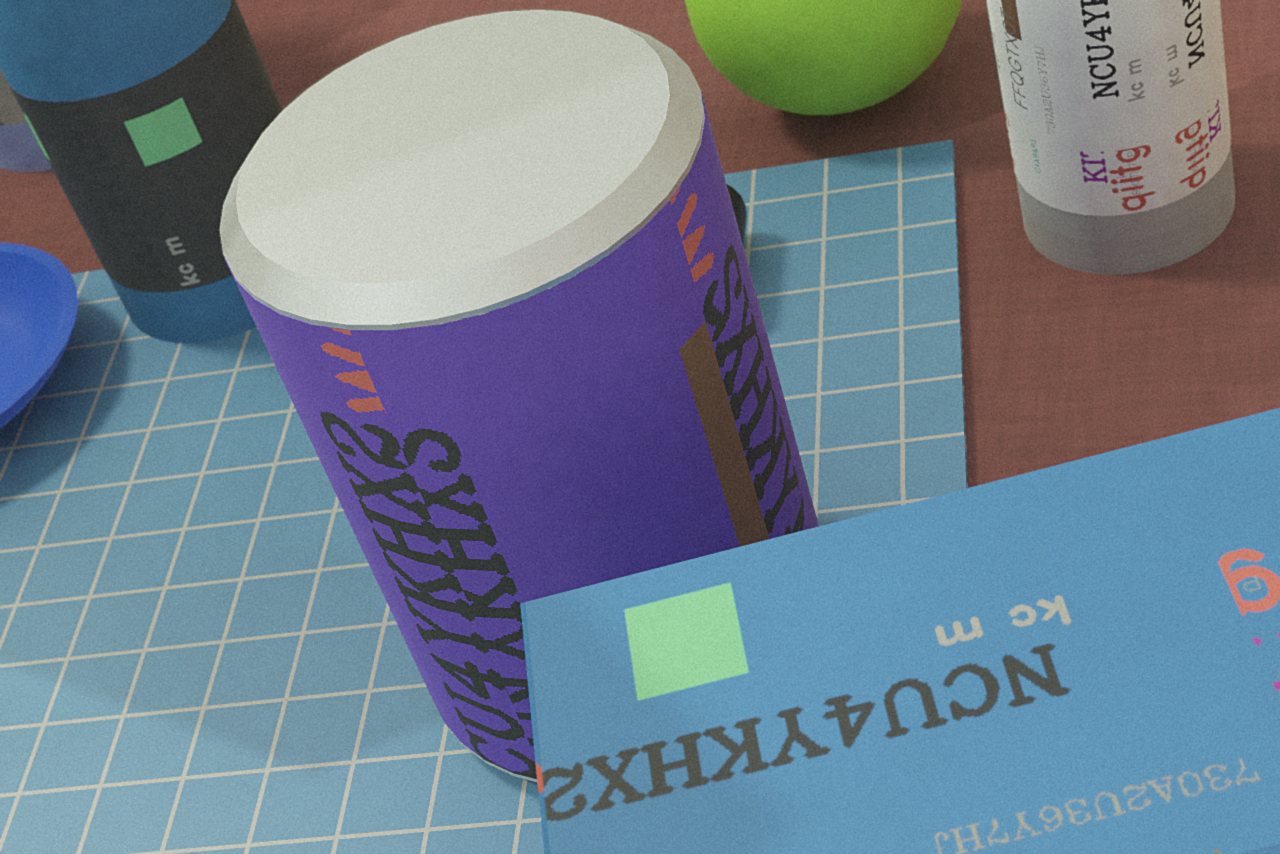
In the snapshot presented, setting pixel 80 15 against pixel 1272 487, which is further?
pixel 80 15

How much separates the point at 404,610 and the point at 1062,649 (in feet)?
0.453

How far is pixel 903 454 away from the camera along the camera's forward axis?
40.8cm

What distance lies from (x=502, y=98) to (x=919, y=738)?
130 millimetres

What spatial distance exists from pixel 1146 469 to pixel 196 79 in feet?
0.846

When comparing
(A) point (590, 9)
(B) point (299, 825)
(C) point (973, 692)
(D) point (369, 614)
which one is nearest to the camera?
(C) point (973, 692)

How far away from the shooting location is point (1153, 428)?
40.0cm

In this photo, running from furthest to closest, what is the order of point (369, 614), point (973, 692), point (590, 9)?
1. point (590, 9)
2. point (369, 614)
3. point (973, 692)

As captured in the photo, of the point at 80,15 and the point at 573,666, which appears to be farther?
the point at 80,15

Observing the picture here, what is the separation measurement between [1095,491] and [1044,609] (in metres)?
0.019

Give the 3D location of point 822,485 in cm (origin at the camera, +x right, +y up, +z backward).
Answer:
(3.4, -1.1, -40.7)

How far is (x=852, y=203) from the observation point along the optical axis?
0.468 m

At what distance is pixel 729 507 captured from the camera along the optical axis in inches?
13.21

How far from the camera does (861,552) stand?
260mm

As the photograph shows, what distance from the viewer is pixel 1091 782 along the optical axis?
0.228 metres

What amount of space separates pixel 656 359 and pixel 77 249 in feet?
0.874

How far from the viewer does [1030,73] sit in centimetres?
41.0

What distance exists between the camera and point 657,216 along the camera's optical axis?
0.990 feet

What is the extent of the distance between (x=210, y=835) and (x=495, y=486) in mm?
105

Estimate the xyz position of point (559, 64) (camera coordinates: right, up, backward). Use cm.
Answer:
(-1.2, 5.4, -32.7)

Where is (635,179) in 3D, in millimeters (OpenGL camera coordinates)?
(-1, 34, -301)

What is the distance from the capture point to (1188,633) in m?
0.239

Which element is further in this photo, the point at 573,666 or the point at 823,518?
the point at 823,518
